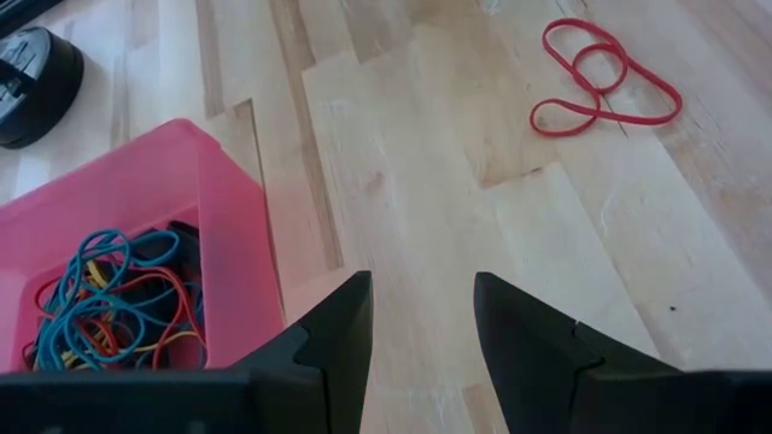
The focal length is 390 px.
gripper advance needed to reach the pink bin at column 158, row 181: 15 cm
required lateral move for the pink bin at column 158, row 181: left
